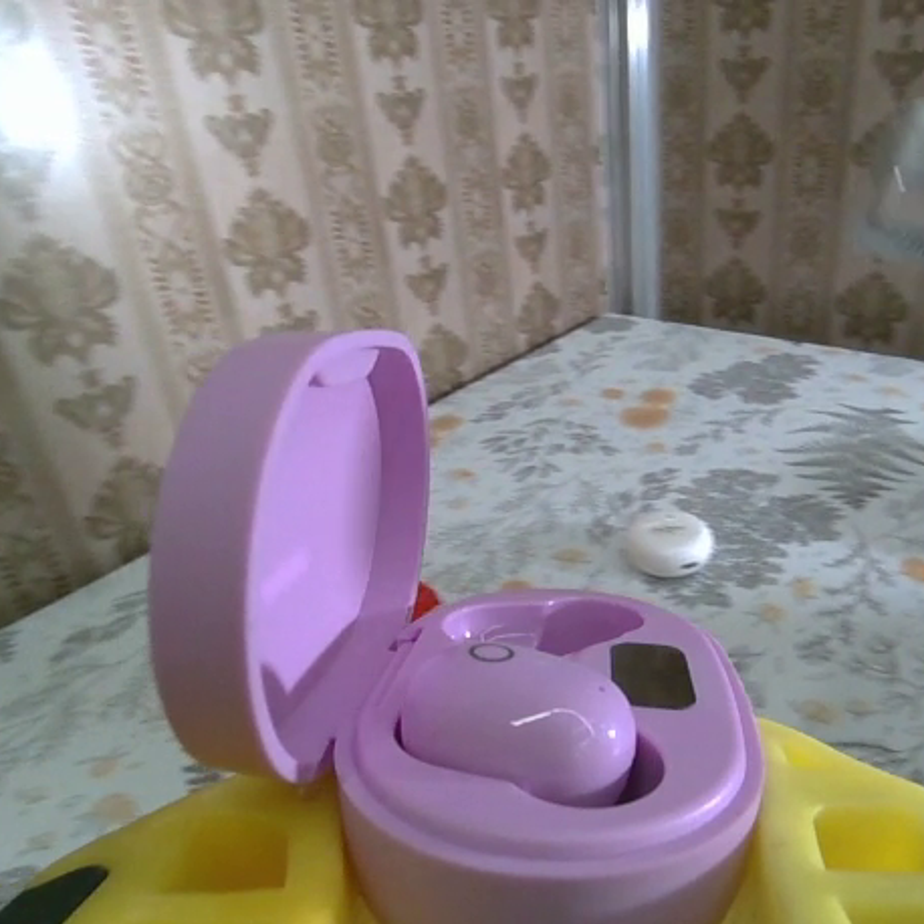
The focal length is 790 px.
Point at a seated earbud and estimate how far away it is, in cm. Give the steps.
Position in the image: (519, 733)
Endpoints: (407, 682), (634, 754)
Span in pixels = sqrt((634 - 407)^2 + (754 - 682)^2) = 238 px
Actual span ≈ 2.1 cm
Distance from the camera = focal length * actual span / span in pixels = 790 * 2.1 / 238 = 7.0 cm
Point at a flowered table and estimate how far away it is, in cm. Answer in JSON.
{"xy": [858, 454], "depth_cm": 54.3}
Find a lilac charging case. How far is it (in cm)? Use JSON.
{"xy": [697, 793], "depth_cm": 6.2}
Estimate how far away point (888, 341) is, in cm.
74.4
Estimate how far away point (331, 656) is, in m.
0.090
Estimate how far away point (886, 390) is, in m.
0.630
